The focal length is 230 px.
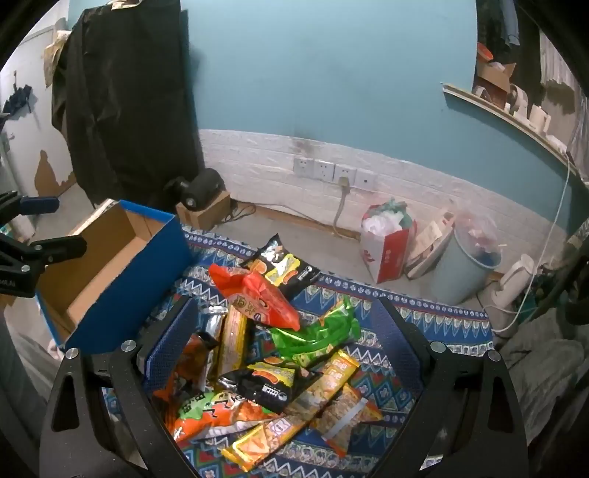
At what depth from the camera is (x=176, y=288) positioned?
14.86 inches

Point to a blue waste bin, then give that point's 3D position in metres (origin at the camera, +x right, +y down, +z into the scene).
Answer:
(466, 271), at (0.622, 0.117, 0.590)

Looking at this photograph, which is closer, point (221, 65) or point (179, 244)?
point (179, 244)

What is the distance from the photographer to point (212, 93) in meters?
0.811

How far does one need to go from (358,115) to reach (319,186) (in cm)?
34.7

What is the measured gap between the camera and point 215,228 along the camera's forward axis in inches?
42.06

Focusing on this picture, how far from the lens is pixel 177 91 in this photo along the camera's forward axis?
75.3cm

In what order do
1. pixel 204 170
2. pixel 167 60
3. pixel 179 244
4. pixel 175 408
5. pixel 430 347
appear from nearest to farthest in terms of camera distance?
1. pixel 430 347
2. pixel 175 408
3. pixel 179 244
4. pixel 167 60
5. pixel 204 170

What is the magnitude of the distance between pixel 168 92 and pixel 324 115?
65.0 cm

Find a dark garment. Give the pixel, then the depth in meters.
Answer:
(121, 103), 0.549 meters

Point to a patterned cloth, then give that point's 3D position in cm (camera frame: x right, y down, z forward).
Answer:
[423,319], at (23.8, 14.1, 32.1)

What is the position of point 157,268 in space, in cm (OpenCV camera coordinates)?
(-21.7, 5.2, 34.2)

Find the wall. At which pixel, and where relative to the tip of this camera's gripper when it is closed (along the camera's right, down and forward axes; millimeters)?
(331, 73), offset (154, -593, 479)

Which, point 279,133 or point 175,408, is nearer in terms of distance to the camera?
point 175,408

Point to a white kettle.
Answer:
(515, 283)

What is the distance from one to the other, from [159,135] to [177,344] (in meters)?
0.970

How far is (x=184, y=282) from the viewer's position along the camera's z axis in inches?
15.10

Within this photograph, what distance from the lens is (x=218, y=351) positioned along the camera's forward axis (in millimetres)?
284

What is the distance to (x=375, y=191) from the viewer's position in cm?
82.9

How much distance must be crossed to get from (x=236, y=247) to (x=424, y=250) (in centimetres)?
69.8

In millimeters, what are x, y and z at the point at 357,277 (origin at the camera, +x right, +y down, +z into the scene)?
(288, 158, 867)

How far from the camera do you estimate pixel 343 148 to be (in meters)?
0.777
